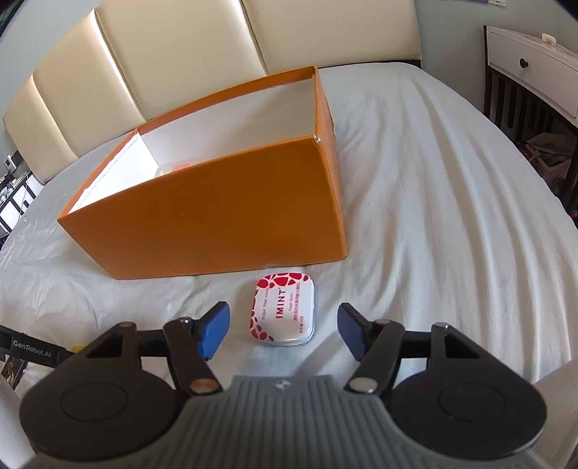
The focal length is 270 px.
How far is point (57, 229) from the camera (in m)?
0.499
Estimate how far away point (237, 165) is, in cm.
15.4
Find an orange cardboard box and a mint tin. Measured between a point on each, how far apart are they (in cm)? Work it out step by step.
Orange cardboard box: at (224, 213), depth ≈ 18.6 cm
Mint tin: at (284, 308), depth ≈ 19.4 cm
Offset across the image ≈ 8.0 cm
Depth offset = 19.4 − 18.6 = 0.8 cm
Total distance = √(offset across the image² + depth offset²) = √(8.0² + 0.8²) = 8.0 cm
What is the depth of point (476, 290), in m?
0.163
